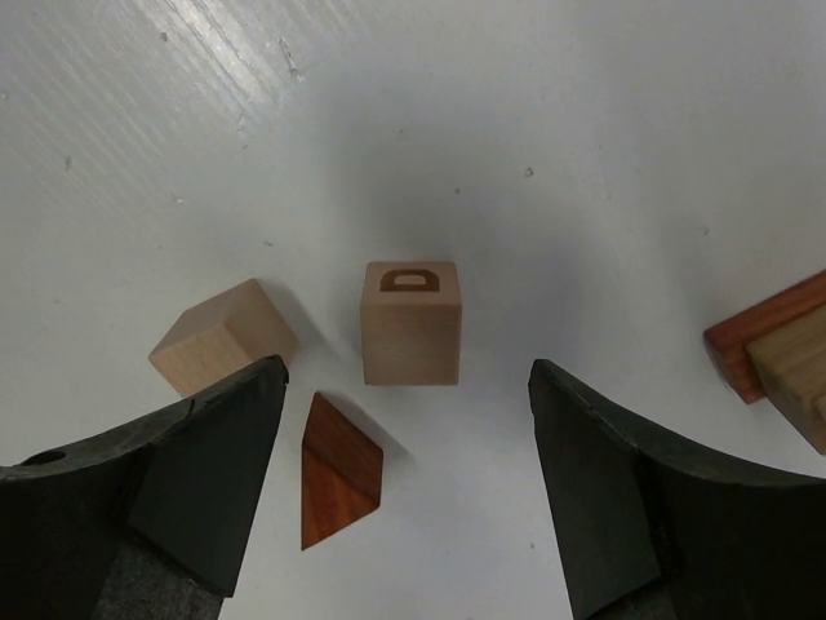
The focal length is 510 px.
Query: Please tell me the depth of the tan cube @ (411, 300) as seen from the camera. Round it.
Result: 6 inches
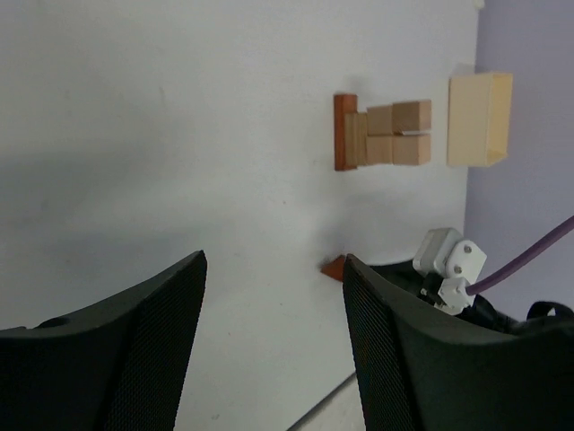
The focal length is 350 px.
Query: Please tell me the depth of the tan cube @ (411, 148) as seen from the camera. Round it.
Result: 14 inches
